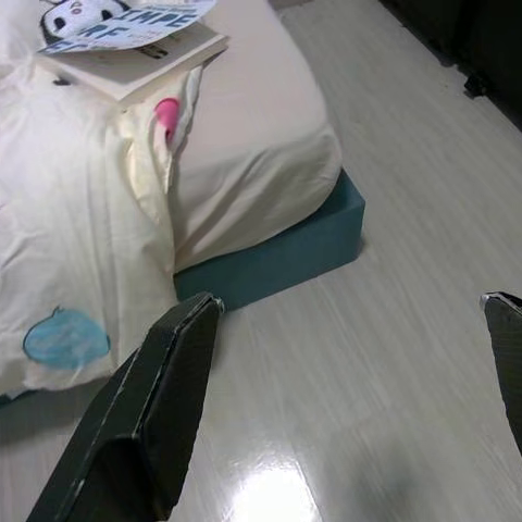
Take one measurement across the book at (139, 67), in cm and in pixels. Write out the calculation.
Actual span ≈ 20.4 cm
Edges: (70, 81), (221, 51)
Span in the image = √((221 - 70)² + (81 - 51)²) = 154 px
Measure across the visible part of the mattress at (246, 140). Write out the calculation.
Actual span ≈ 19.5 cm
Edges: (191, 129), (341, 159)
Span in the image = √((341 - 191)² + (159 - 129)²) = 153 px
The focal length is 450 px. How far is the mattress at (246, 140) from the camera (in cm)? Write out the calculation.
Distance = focal length · actual span / span in the image = 450 · 19.5 / 153 = 57.4 cm
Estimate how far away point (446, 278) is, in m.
0.875
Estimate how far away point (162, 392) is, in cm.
7.4
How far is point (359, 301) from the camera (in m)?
0.851
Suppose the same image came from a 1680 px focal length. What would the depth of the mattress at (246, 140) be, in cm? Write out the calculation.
Distance = focal length · actual span / span in the image = 1680 · 19.5 / 153 = 214.1 cm
